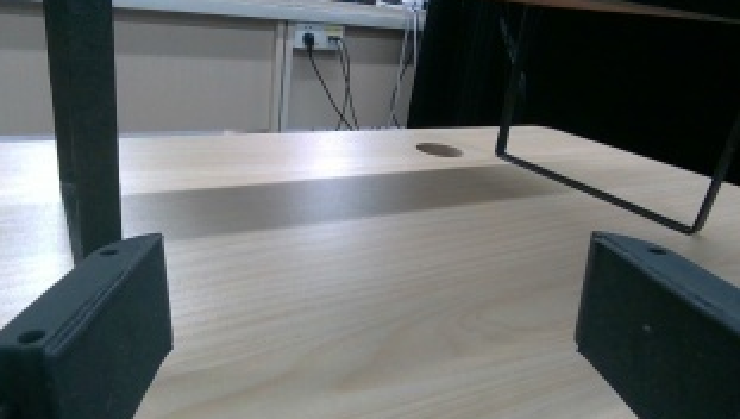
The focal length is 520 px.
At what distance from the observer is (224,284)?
21.1 centimetres

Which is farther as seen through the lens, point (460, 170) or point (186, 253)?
point (460, 170)

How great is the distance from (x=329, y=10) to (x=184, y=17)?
1.493 feet

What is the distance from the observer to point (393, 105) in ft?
6.259

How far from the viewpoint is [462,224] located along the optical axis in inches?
12.07

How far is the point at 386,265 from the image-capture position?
0.247 metres

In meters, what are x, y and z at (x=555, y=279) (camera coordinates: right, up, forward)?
(0.089, -0.034, 0.257)

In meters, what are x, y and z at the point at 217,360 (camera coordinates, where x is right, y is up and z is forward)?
(-0.050, -0.050, 0.167)

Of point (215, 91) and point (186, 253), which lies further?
point (215, 91)

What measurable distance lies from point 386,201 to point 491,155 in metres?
0.178

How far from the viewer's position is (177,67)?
1.401 m

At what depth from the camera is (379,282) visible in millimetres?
231

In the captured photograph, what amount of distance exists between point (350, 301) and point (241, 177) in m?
0.151

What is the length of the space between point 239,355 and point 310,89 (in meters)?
1.579

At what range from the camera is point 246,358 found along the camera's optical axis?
171 millimetres

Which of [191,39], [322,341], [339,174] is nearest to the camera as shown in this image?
[322,341]

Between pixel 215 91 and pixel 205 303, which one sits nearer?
pixel 205 303

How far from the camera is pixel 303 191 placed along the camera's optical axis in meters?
0.322

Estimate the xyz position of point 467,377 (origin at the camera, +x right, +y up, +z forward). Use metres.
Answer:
(0.033, -0.057, 0.178)

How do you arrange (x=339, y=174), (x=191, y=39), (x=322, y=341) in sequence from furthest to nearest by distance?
(x=191, y=39) > (x=339, y=174) > (x=322, y=341)

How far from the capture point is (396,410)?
15.8 centimetres

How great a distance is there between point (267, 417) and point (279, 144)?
0.293 metres

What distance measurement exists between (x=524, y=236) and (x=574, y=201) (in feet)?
0.305
